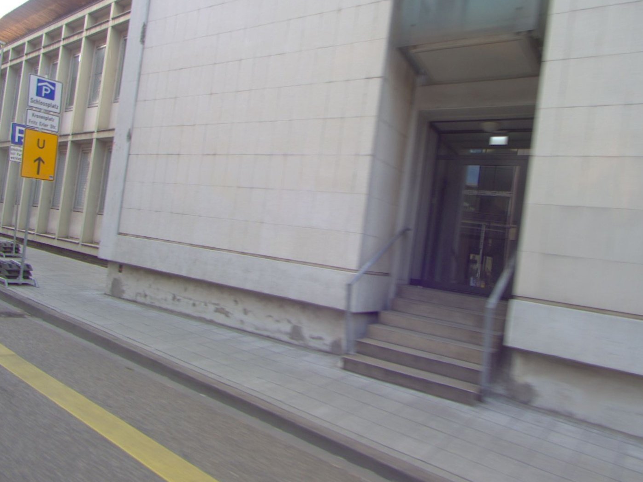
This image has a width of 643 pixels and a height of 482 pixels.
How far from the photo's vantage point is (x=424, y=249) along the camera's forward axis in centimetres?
773

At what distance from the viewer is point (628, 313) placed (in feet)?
14.2

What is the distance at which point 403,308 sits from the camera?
252 inches

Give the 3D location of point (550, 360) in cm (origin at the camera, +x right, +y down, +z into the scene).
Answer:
(245, 122, 476)

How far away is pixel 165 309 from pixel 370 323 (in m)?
3.81

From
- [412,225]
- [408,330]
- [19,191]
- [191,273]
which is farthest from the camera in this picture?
[19,191]

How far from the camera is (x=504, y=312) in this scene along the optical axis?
5936 mm

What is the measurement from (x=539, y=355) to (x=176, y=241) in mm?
5956

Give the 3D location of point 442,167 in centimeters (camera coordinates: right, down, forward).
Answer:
(237, -137, 887)

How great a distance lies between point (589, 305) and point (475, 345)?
136 cm

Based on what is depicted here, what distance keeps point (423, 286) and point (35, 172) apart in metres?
7.59

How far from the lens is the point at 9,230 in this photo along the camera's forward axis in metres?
19.8

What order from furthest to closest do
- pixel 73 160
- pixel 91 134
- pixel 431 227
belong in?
pixel 73 160 > pixel 91 134 > pixel 431 227

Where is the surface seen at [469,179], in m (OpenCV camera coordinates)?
(3.44, -1.38, 10.48)

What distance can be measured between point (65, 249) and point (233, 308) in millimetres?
11788

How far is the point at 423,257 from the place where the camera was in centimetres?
771

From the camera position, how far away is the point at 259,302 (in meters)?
6.97

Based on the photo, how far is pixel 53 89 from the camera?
8.96 meters

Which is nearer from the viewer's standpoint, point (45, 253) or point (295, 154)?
point (295, 154)

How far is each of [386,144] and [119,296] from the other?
5934 millimetres

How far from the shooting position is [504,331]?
18.6 ft

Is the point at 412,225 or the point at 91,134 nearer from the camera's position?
the point at 412,225

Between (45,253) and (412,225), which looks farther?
(45,253)
